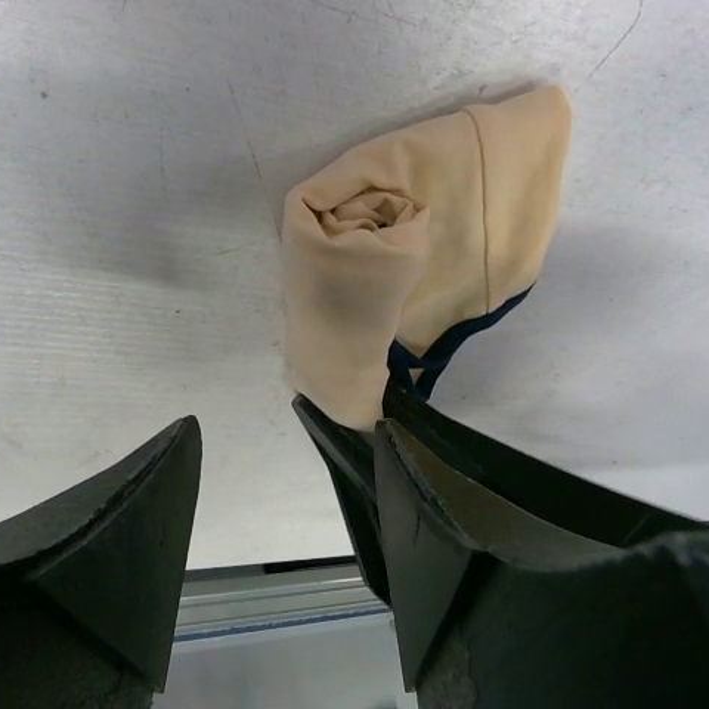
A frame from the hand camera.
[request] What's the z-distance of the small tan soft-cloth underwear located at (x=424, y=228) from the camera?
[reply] 14.9 cm.
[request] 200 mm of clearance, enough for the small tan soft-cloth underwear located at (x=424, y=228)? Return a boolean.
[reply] True
